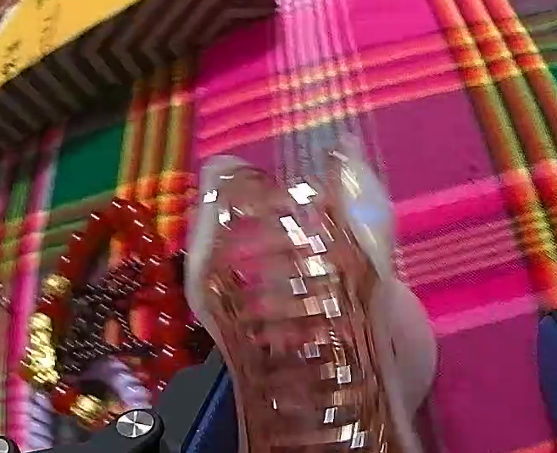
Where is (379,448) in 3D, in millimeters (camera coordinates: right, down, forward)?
(17, 42, 91)

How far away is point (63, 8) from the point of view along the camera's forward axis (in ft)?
0.89

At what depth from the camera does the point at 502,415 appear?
11.4cm

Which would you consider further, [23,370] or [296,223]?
[23,370]

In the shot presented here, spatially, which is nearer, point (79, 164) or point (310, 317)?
point (310, 317)

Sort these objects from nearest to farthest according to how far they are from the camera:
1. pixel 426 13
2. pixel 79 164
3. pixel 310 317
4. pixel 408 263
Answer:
pixel 310 317
pixel 408 263
pixel 426 13
pixel 79 164

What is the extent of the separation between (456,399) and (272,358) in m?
0.06

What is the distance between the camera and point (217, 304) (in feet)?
0.31

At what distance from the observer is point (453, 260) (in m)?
0.14

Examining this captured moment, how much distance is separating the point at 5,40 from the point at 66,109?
114mm

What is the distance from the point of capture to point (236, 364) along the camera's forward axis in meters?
0.10

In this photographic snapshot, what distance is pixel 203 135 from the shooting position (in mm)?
188

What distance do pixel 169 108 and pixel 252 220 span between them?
12.0 cm

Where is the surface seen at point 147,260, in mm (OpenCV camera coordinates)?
(-40, 11, 155)

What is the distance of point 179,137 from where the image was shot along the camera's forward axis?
19.2 centimetres

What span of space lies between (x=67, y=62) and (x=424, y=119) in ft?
0.48

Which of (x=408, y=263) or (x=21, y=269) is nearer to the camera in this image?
(x=408, y=263)

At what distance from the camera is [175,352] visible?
5.45 inches

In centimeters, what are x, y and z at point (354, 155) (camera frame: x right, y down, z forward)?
(2.4, -2.2, 16.3)

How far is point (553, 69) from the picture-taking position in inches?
6.09

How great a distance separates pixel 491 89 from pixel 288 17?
9.3 cm

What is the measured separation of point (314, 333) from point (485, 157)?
8.8 cm

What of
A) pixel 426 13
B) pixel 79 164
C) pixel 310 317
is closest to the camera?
pixel 310 317
